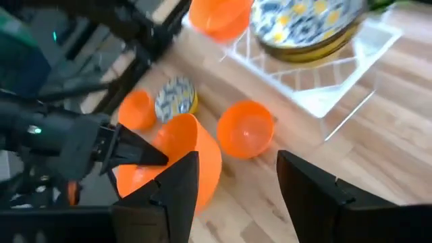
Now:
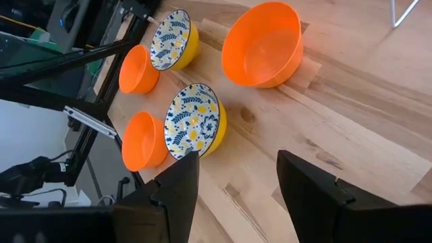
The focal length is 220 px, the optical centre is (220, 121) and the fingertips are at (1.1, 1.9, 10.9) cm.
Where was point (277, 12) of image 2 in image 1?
[260, 109]
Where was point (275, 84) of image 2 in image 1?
[252, 156]
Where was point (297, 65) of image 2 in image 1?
[267, 145]
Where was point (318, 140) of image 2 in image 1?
[274, 201]
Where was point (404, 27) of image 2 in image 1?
[330, 142]
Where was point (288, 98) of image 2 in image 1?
[259, 167]
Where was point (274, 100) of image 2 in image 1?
[249, 167]
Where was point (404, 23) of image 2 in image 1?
[330, 140]
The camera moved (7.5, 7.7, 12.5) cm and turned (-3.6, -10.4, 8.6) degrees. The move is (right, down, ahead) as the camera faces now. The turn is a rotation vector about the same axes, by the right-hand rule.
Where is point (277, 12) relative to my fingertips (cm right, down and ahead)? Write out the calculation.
Same point in image 1: (260, 109)
Lens distortion: small
With the camera's turn undone = (260, 109) rotated by (3.6, 10.4, -8.6) degrees = (300, 85)
Parallax in y = 85 − 12 = 73 px
Pixels from centre = 85 − 121 = -36 px
Depth = (focal length × move down − pixels from centre × move ahead) / parallax = (220 × 7.7 − (-36) × 12.5) / 73 = (1694 − (-450)) / 73 = 2144 / 73 = 29.4 cm
Right of the camera ≈ 7.7 cm
Down from the camera ≈ -14.8 cm
Offset = (right, down, depth) − fingertips = (7.7, -14.8, 29.4) − (1.1, 1.9, 10.9) = (6.6, -16.7, 18.5) cm
Is that point where the fingertips would close? no
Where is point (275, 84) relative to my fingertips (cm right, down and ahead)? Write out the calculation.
Same point in image 1: (252, 156)
Lens distortion: small
With the camera's turn undone = (252, 156) rotated by (3.6, 10.4, -8.6) degrees = (298, 135)
Parallax in y = 135 − 84 = 51 px
Pixels from centre = 135 − 121 = 14 px
Depth = (focal length × move down − pixels from centre × move ahead) / parallax = (220 × 7.7 − 14 × 12.5) / 51 = (1694 − 175) / 51 = 1519 / 51 = 29.8 cm
Right of the camera = (x − centre x) × depth / focal length = (275 − 220) × 29.8 / 220 = 7.5 cm
Down from the camera = (y − centre y) × depth / focal length = (84 − 121) × 29.8 / 220 = -5.0 cm
Offset = (right, down, depth) − fingertips = (7.5, -5.0, 29.8) − (1.1, 1.9, 10.9) = (6.4, -6.9, 18.9) cm
Is that point where the fingertips would close? no
